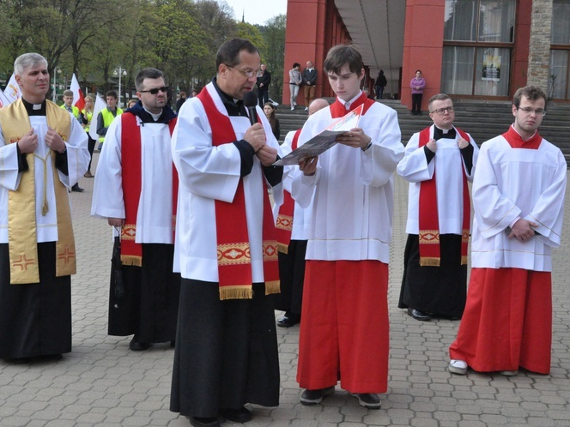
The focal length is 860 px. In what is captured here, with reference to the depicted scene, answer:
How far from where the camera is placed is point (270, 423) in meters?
4.89

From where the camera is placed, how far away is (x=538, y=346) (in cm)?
594

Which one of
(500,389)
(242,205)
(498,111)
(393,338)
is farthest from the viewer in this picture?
(498,111)

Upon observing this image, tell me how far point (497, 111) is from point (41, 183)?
2562 centimetres

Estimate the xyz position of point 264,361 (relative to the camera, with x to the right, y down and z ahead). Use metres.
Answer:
(-0.11, 0.83, 4.84)

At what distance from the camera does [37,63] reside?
6.01 m

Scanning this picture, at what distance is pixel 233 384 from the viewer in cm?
481

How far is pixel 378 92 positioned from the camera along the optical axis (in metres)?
42.3

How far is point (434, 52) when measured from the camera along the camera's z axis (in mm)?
29586

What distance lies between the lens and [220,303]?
4.74 m

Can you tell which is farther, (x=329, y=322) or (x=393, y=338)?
(x=393, y=338)

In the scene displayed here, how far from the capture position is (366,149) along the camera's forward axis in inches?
193

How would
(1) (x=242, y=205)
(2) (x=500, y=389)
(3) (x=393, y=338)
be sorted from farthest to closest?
(3) (x=393, y=338)
(2) (x=500, y=389)
(1) (x=242, y=205)

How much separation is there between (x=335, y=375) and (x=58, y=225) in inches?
92.4

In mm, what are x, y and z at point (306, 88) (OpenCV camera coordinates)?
(769, -4389, 30266)

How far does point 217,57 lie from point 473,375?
9.59 ft

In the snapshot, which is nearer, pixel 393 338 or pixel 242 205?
pixel 242 205

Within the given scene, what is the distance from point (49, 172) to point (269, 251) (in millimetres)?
2107

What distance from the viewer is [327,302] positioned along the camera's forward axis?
16.9 feet

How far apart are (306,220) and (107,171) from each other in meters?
1.86

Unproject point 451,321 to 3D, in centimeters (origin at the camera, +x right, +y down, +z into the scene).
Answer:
(151, 98, 779)

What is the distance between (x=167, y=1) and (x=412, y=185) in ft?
240

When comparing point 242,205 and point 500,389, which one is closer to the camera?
point 242,205
